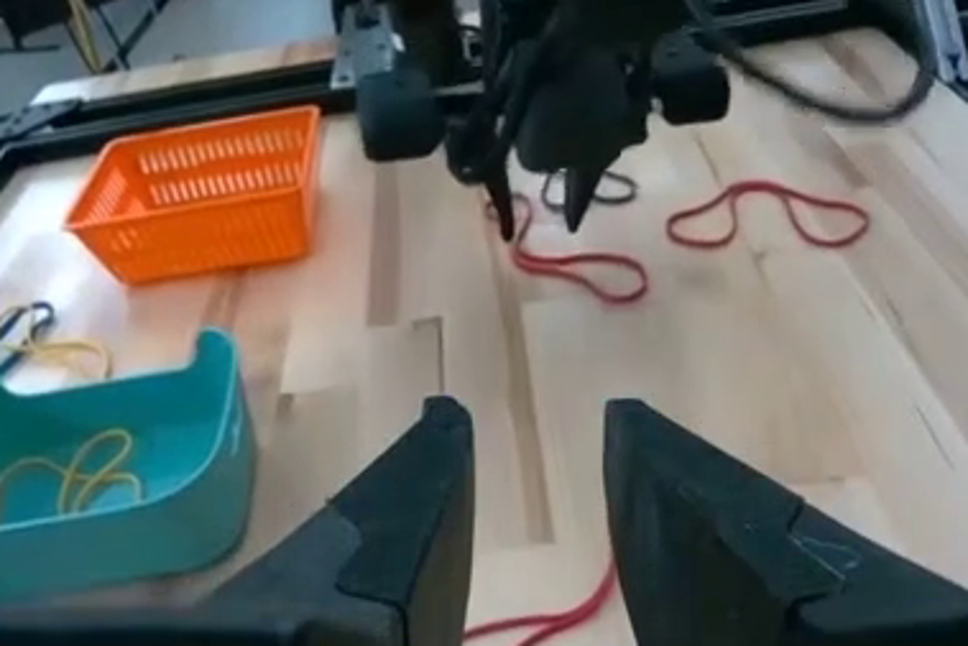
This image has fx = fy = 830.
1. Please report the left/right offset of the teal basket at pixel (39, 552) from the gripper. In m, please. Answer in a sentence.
Relative to the jaws, the side-to-side position of the teal basket at pixel (39, 552) is 0.176 metres to the left.
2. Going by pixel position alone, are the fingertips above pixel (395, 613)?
Yes.
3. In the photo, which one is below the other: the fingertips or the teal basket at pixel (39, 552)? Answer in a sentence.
In the photo, the teal basket at pixel (39, 552) is below the fingertips.
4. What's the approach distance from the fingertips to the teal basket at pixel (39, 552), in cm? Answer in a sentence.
Ignoring sideways offset, the teal basket at pixel (39, 552) is ahead of the fingertips along the gripper's pointing direction by 16.9 centimetres.
